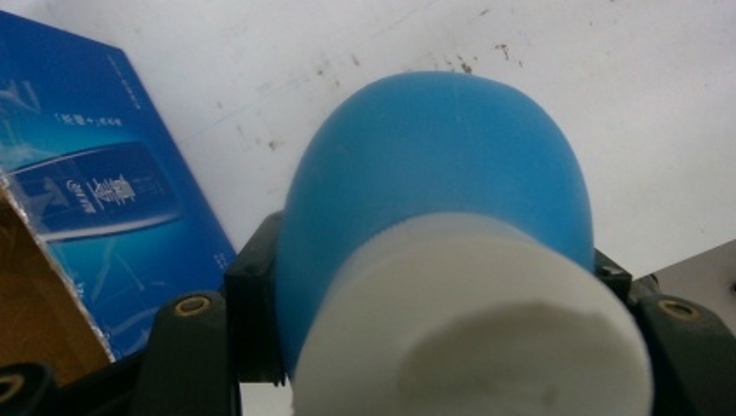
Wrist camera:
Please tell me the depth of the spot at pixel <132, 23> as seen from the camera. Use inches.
Approximately 12.7 inches.
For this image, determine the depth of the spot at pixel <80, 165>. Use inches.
I'd say 8.9 inches.
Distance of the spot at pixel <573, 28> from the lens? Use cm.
Depth: 30.8 centimetres.
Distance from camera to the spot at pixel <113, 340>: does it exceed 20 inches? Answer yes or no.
No.
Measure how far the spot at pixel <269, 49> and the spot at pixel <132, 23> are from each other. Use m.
About 0.121 metres apart.
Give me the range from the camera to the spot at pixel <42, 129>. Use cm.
I'd say 21.3 centimetres.
